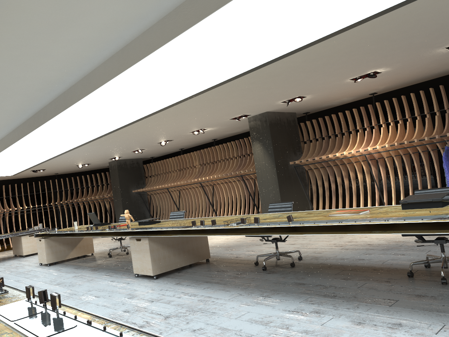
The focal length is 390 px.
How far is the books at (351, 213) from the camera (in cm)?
393.8
